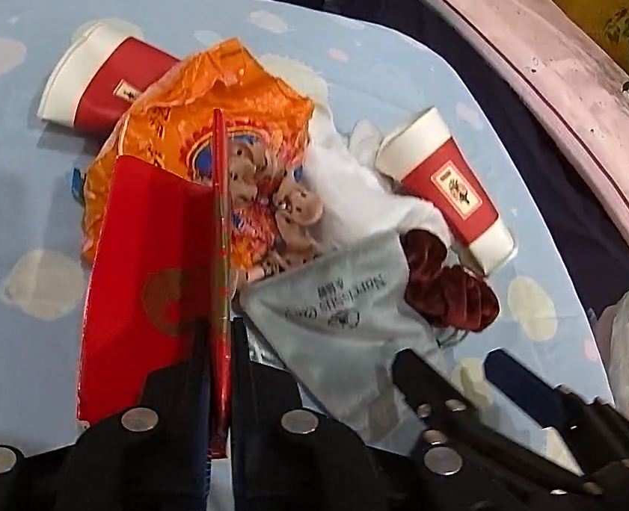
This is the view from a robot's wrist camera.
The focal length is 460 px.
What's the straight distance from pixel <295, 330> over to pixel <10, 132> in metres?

0.185 m

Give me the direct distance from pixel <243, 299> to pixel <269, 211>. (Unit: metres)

0.043 m

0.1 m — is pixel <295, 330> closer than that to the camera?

No

